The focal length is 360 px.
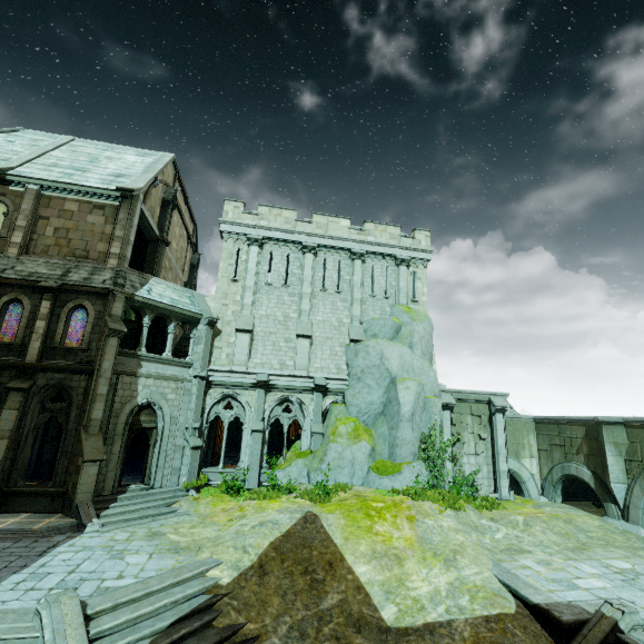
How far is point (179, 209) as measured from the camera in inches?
1063

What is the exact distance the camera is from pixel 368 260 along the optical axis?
23.4 metres

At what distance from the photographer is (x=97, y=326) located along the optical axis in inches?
630

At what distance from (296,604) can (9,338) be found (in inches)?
713

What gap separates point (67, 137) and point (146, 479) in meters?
21.5

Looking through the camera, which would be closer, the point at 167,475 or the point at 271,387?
the point at 167,475

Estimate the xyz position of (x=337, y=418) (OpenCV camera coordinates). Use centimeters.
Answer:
(90, 530, 1954)

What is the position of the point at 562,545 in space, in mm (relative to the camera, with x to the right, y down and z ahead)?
(9280, 8609, 13466)

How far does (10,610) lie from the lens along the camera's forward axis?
7.91 metres

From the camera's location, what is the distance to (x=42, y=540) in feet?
39.4

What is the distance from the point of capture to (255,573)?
1039 cm

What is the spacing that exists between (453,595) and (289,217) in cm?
2026

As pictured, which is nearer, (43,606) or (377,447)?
(43,606)

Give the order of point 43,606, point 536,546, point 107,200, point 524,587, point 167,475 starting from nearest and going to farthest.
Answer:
point 43,606 < point 524,587 < point 536,546 < point 167,475 < point 107,200

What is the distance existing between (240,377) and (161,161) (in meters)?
14.6

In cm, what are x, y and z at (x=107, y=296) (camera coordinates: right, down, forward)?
(-962, -116, 1635)

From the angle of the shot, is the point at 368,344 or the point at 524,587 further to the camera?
the point at 368,344

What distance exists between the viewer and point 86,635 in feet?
23.7

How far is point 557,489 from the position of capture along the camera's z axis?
20162 mm

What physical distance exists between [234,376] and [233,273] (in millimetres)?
6294

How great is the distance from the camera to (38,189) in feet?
58.9

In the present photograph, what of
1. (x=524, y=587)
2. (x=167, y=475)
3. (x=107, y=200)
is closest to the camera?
(x=524, y=587)

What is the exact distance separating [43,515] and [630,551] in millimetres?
21966
